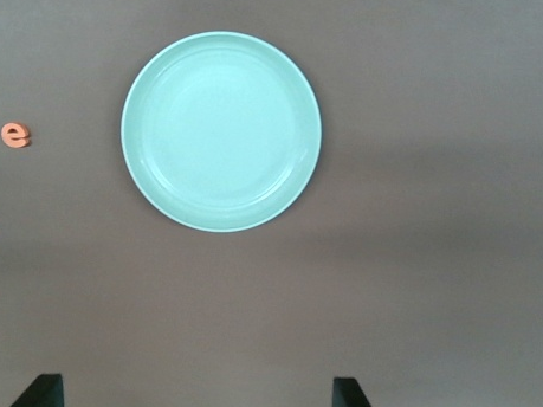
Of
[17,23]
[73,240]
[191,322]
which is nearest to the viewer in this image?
[17,23]

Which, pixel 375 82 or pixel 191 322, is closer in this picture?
pixel 375 82

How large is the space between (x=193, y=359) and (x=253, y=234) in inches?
7.15

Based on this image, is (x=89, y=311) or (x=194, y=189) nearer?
(x=194, y=189)

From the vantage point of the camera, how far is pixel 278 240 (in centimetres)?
52.0

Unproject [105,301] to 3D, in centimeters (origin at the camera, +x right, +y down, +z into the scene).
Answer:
(-19.8, 11.6, 52.7)

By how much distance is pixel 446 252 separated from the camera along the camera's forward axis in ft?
1.771

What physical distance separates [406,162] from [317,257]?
141mm

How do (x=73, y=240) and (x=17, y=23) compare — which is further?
(x=73, y=240)

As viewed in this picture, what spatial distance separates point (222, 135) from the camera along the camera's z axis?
476 millimetres

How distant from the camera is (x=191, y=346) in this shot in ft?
1.814

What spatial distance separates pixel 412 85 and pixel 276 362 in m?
0.357

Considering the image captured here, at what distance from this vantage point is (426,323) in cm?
56.6

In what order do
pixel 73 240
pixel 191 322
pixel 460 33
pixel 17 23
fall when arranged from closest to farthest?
pixel 17 23
pixel 460 33
pixel 73 240
pixel 191 322

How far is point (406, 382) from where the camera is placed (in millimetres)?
590

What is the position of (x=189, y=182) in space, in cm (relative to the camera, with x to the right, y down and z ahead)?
(-8.8, -2.2, 48.6)

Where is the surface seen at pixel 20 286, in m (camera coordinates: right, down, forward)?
(-0.297, 0.099, 0.514)

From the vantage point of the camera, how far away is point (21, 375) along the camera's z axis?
0.550m

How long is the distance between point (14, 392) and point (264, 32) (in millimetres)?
535

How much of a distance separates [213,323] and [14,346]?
252 mm

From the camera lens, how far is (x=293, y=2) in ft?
1.476

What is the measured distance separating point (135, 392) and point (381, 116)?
44.8 cm

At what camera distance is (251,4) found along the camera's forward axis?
1.465 feet
